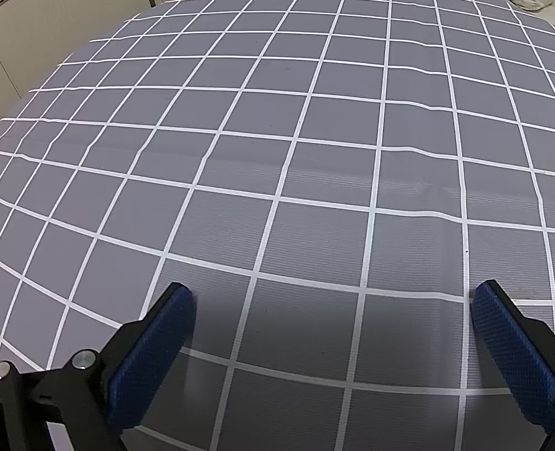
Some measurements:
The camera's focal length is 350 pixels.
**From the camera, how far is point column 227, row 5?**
about 0.247 meters

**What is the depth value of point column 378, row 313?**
about 0.109 meters

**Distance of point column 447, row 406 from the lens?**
about 0.090 meters

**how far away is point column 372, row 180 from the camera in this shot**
about 0.139 meters

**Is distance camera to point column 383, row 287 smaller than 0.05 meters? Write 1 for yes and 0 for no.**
0

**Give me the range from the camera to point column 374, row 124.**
about 0.155 meters

